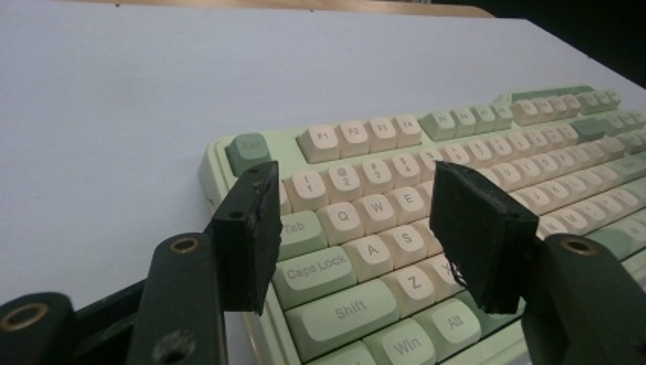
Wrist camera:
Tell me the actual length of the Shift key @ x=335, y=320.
4 cm
